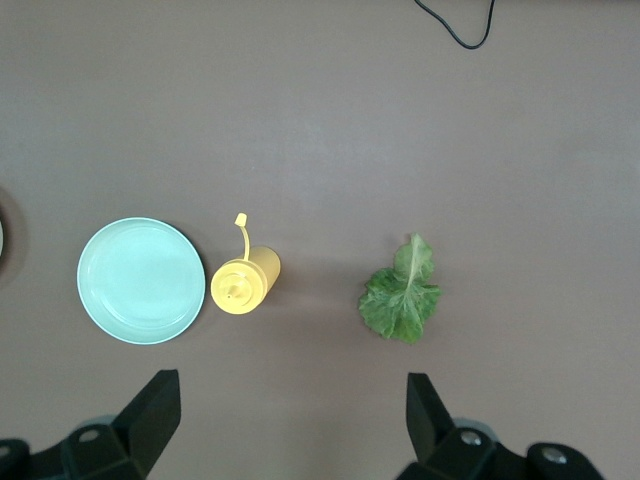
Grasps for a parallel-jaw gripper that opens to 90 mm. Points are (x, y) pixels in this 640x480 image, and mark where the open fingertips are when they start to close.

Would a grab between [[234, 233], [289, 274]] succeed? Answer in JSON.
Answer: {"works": false, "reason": "off_balance"}

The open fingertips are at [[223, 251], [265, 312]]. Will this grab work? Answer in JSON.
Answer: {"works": true}

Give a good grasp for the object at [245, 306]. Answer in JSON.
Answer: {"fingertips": [[215, 264], [269, 301]]}

